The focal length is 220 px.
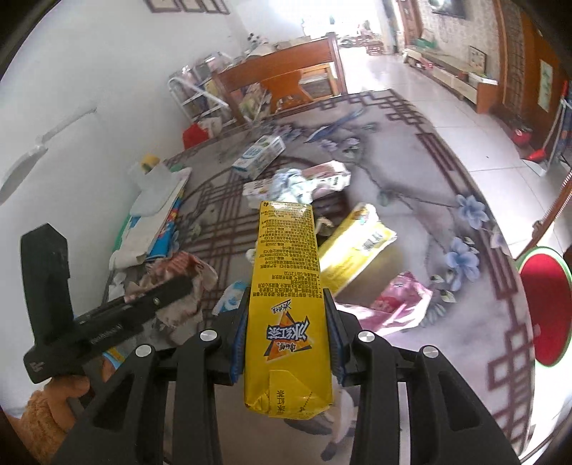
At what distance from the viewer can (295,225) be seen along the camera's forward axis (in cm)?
13.7

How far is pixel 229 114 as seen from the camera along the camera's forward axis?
98.6cm

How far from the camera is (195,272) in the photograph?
0.609 feet

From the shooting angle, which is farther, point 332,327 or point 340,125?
point 340,125

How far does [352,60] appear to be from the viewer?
115.63 inches

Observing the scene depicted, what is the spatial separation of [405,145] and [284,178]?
270mm

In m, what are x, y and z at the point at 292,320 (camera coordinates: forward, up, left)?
(0.094, -0.035, -0.003)

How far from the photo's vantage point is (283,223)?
138 mm

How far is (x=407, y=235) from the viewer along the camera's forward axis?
266 mm

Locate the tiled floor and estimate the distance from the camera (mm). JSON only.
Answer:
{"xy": [404, 74], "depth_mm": 2123}

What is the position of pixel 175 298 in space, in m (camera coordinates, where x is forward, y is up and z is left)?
(0.159, -0.046, 0.090)

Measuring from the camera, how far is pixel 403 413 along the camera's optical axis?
0.16 meters

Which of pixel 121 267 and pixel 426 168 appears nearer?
pixel 426 168

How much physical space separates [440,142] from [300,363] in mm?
464

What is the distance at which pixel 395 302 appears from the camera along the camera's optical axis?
0.690 ft

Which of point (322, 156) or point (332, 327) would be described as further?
point (322, 156)

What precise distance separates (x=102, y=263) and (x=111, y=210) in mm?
170

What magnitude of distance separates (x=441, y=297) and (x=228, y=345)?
0.25m

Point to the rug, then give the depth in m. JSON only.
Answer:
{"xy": [429, 171], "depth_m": 0.304}

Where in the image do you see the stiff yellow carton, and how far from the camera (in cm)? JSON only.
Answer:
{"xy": [287, 300], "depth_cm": 10.1}
